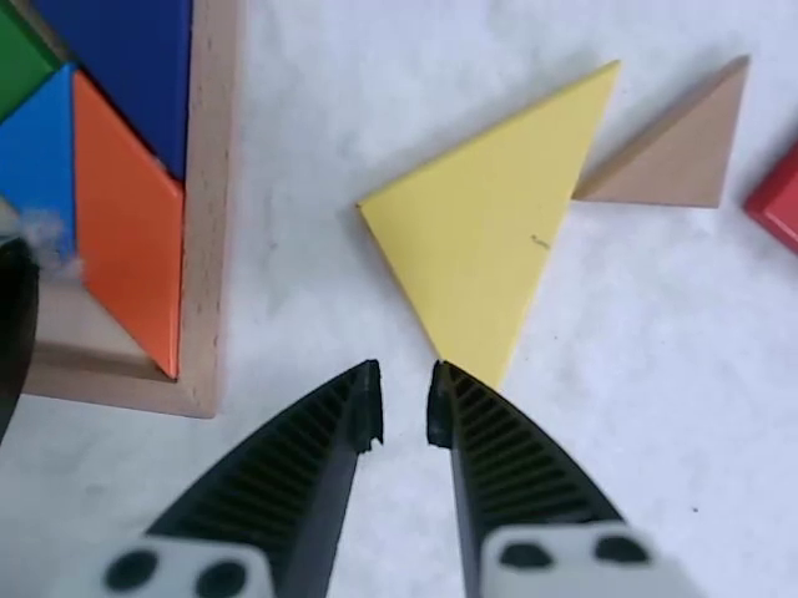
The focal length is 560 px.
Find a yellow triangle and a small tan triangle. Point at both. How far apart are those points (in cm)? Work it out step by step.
Yellow triangle: at (499, 238), depth ≈ 13.5 cm
Small tan triangle: at (680, 155), depth ≈ 12.8 cm
Offset across the image ≈ 4.3 cm
Depth offset = 13.5 - 12.8 = 0.7 cm
Straight-line distance = √(offset across the image² + depth offset²) = √(4.3² + 0.7²) = 4.4 cm
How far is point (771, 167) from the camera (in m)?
0.136
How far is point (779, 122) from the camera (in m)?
0.133
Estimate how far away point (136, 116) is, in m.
0.132
